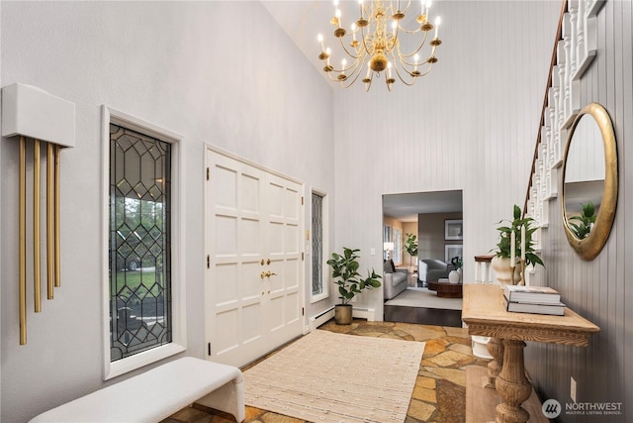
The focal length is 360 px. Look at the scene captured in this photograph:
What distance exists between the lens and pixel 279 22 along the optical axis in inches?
176

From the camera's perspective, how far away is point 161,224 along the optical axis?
2779mm

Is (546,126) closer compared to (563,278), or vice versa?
(563,278)

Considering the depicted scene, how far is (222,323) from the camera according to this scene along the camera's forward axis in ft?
10.8

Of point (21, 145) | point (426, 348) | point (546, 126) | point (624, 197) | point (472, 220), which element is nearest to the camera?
point (624, 197)

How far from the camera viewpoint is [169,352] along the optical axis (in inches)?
105

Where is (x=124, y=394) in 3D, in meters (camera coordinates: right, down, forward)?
(-1.04, 0.99, 1.96)

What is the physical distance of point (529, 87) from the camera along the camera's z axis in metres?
4.99

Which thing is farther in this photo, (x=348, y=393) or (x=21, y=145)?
(x=348, y=393)

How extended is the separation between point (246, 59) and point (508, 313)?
11.0ft

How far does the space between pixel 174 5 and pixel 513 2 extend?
4.71 metres

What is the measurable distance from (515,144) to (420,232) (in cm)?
731

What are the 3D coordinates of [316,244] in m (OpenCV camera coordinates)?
(-0.01, 0.50, 5.57)

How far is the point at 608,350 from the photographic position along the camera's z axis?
151 cm

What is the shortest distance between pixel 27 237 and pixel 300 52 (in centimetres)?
417

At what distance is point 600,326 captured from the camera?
160 cm

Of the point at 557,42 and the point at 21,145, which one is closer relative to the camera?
the point at 21,145

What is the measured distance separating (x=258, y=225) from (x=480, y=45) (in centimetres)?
423

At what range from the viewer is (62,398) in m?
1.95

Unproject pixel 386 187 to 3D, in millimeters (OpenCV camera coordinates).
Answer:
(1118, -380, 5812)

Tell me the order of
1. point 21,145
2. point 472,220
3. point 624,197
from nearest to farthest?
point 624,197, point 21,145, point 472,220

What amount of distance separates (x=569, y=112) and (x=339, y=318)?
4.22 metres

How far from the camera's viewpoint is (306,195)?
513cm
